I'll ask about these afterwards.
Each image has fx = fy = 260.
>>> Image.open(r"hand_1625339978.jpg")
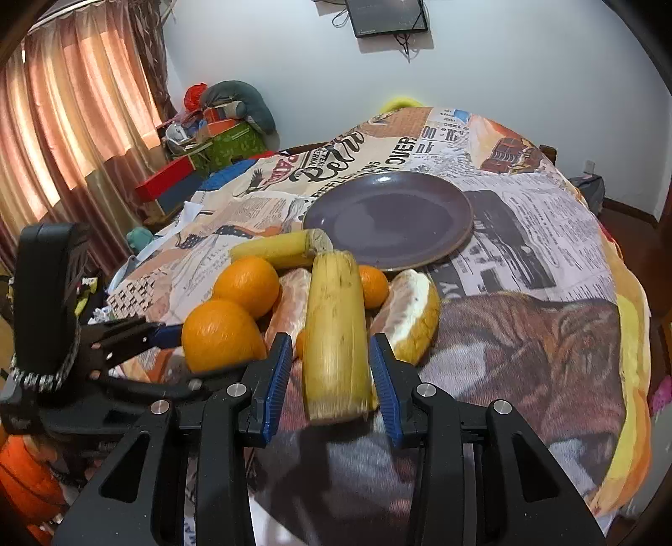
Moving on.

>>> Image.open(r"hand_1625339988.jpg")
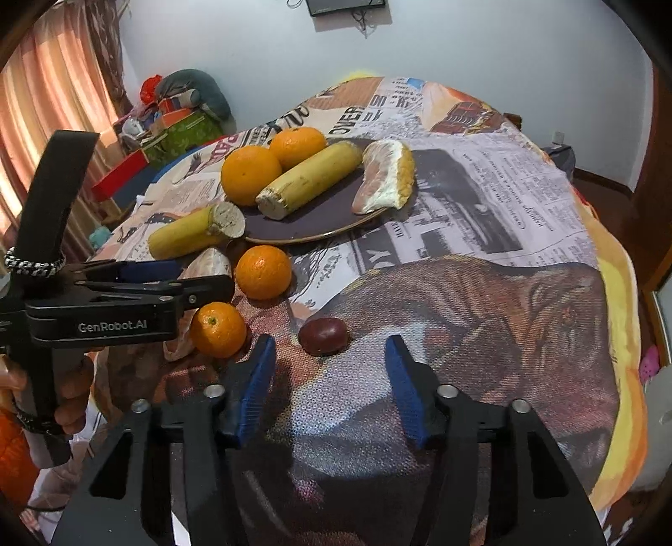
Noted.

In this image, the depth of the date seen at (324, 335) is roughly 13 cm.
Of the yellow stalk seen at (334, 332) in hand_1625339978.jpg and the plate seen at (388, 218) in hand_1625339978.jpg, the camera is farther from the plate.
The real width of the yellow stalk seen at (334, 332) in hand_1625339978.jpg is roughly 3 cm.
